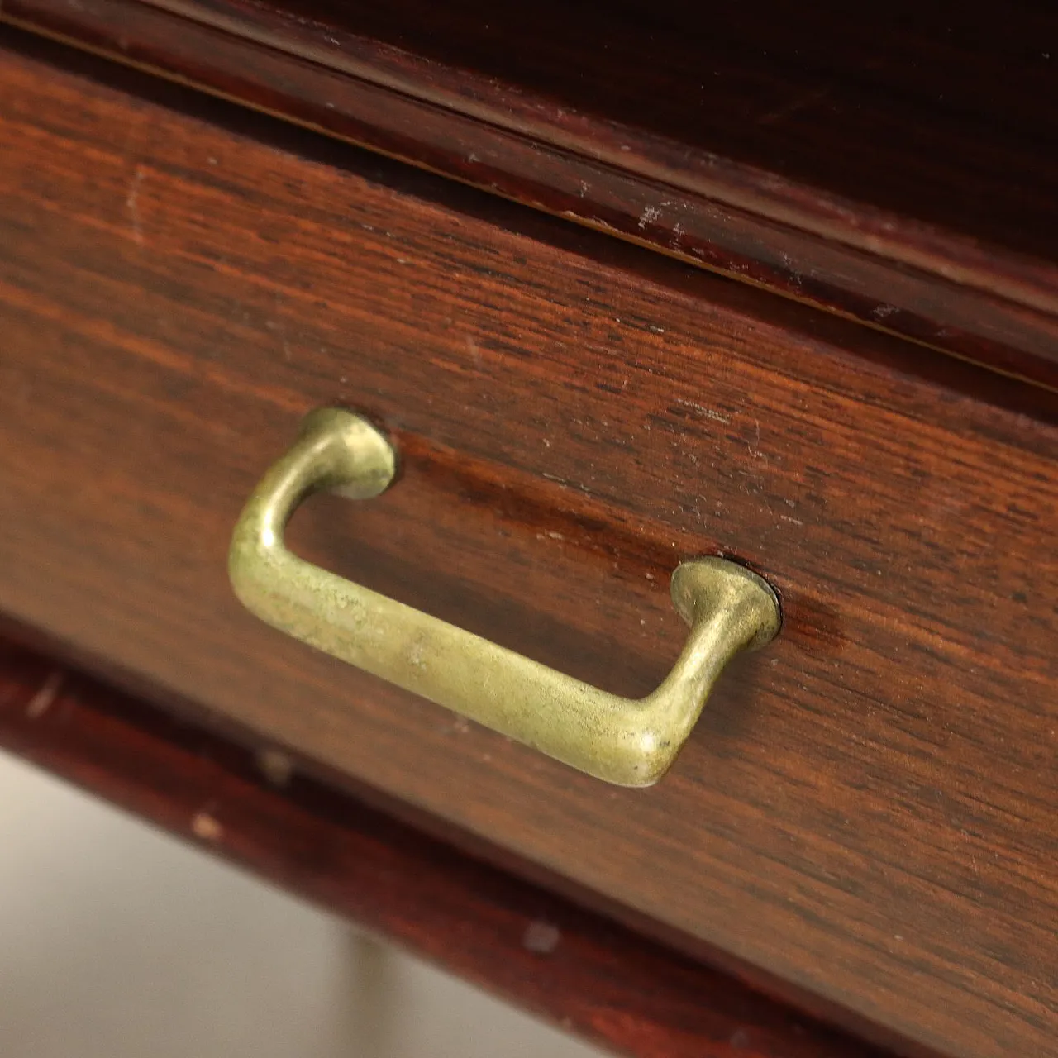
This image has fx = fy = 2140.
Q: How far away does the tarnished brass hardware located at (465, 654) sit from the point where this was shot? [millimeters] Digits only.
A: 357
